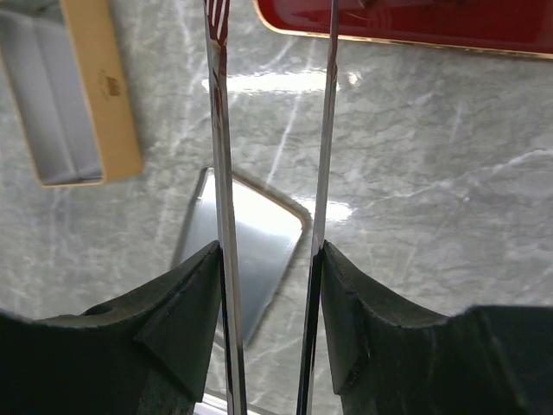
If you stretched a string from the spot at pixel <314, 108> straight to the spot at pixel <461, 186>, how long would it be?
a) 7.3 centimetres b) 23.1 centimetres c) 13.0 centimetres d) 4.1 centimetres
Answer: c
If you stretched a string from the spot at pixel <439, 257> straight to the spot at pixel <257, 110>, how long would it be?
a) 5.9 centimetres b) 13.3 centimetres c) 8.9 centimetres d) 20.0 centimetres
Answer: d
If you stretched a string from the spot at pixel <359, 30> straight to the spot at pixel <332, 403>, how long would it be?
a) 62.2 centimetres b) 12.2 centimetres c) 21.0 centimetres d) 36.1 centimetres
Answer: d
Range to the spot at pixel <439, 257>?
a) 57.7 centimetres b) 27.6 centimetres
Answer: b
